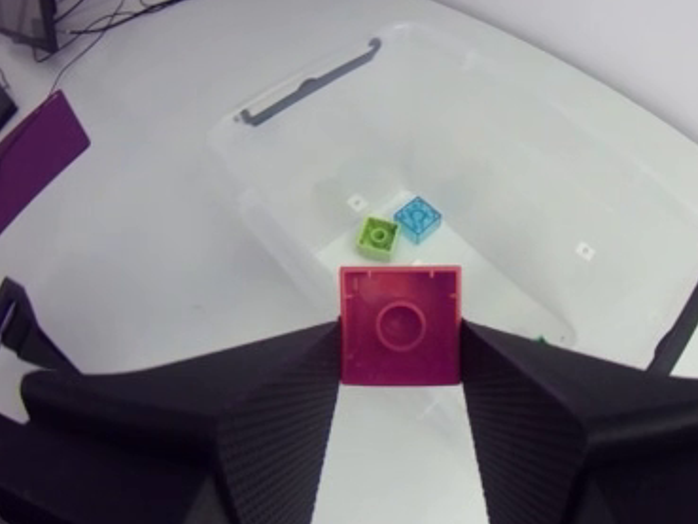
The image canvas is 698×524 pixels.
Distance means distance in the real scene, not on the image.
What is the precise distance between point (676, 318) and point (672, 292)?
6.0cm

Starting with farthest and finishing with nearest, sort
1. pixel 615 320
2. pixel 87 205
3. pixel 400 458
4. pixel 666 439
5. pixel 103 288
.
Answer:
pixel 87 205 > pixel 103 288 > pixel 400 458 > pixel 615 320 > pixel 666 439

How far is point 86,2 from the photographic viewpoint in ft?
2.77

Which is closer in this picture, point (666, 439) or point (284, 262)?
point (666, 439)

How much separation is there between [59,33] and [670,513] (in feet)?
3.95

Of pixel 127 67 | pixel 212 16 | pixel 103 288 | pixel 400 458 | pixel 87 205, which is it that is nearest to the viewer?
pixel 400 458

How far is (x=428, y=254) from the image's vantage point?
1.293 ft

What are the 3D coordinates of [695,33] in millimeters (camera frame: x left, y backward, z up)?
(-400, -327, 263)

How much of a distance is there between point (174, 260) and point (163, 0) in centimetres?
67.0

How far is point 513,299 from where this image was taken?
14.32 inches

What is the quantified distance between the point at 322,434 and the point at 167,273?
0.38 m

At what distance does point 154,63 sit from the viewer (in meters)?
0.61

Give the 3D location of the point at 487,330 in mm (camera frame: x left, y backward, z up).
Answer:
(-29, -88, -15)

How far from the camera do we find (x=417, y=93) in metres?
0.33

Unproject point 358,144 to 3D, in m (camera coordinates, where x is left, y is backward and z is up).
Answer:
(-0.007, -0.352, 0.098)

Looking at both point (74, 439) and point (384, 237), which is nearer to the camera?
point (74, 439)

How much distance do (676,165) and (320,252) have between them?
1.433 feet

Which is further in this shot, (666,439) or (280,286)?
(280,286)

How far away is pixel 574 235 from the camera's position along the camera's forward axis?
0.28 meters

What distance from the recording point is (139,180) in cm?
48.6

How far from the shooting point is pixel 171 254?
0.43 meters

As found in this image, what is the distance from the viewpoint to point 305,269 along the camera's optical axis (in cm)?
20.4

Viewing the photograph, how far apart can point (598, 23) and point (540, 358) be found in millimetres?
572
